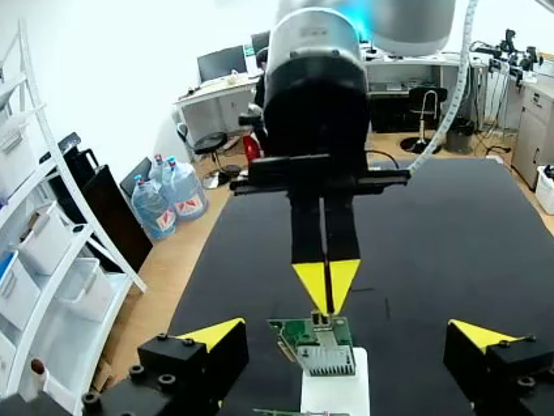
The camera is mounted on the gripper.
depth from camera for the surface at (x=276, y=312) about 0.39m
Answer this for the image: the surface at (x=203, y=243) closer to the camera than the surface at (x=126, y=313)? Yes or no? no
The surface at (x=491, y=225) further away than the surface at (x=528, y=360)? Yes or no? yes
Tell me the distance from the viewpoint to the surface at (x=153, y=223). about 1.93m
